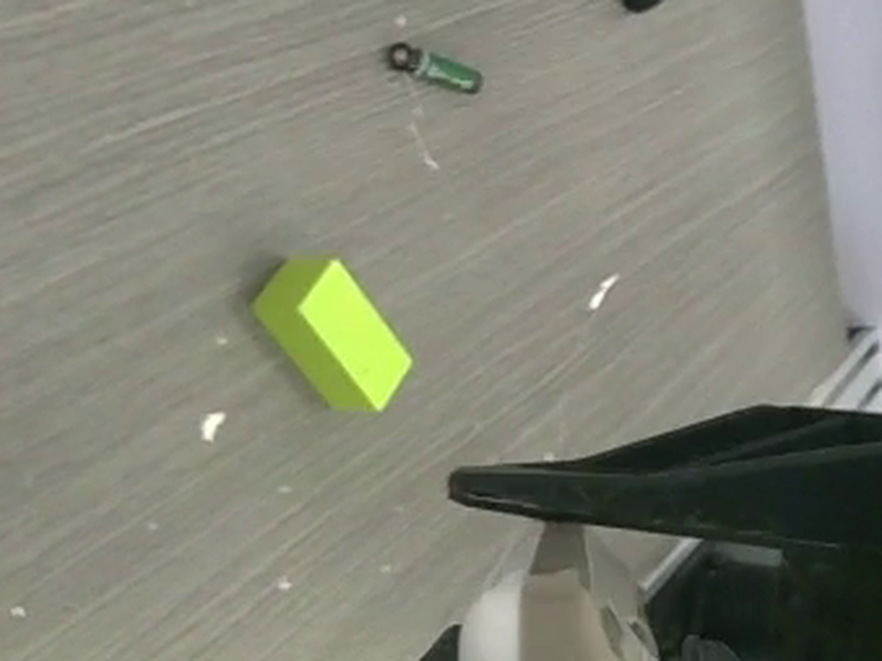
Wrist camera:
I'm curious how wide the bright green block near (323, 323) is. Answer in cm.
The bright green block near (323, 323): about 3.2 cm.
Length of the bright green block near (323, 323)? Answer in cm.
5.8 cm.
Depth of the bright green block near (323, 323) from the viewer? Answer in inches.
Roughly 14.4 in from the viewpoint.
